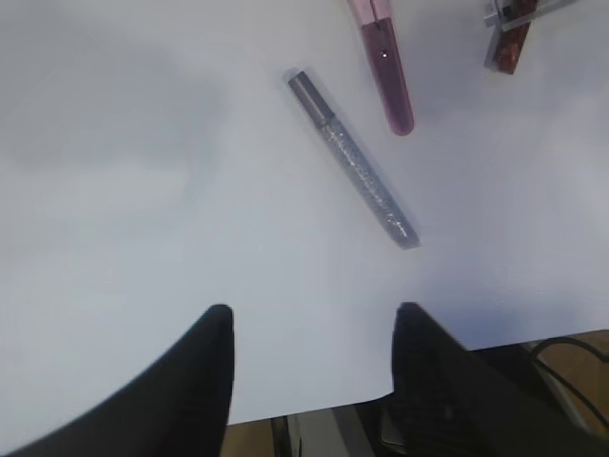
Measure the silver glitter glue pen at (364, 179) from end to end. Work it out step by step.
Physical size ≈ 12.7 cm
Edges: (295, 76), (410, 247)
Size in pixels = √((410 - 295)² + (247 - 76)²) = 206 px
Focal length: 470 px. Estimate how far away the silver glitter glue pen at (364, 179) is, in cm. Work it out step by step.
Depth = focal length · physical size / size in pixels = 470 · 12.7 / 206 = 29.0 cm
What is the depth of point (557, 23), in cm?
29.7
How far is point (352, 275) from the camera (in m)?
0.31
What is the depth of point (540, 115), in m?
0.31
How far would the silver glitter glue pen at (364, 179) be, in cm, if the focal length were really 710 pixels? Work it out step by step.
Depth = focal length · physical size / size in pixels = 710 · 12.7 / 206 = 43.8 cm
